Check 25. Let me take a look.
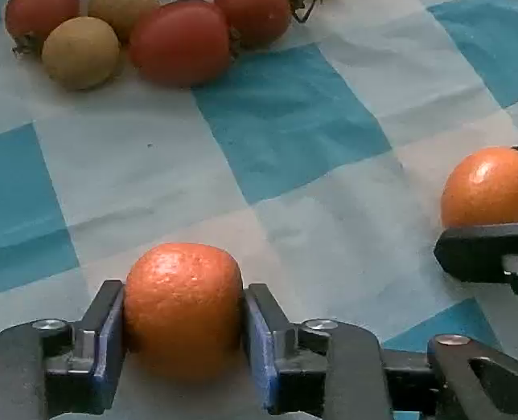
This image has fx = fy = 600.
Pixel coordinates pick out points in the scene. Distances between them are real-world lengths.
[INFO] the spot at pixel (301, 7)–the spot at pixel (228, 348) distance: 137 mm
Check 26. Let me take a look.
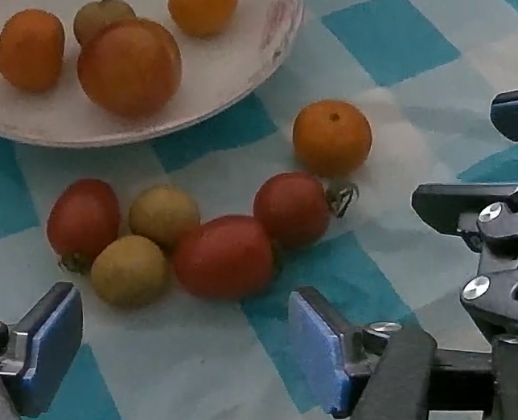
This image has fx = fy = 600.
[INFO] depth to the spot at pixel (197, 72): 257 mm
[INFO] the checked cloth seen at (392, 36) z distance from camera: 285 mm
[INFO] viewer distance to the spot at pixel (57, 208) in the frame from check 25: 173 mm
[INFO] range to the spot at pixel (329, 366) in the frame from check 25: 96 mm
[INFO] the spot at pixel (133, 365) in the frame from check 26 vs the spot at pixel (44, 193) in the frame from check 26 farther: The spot at pixel (44, 193) in the frame from check 26
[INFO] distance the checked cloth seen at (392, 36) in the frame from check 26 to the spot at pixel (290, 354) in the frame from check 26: 167 mm
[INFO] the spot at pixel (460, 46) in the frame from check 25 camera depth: 222 mm
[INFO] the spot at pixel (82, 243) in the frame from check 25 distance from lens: 169 mm
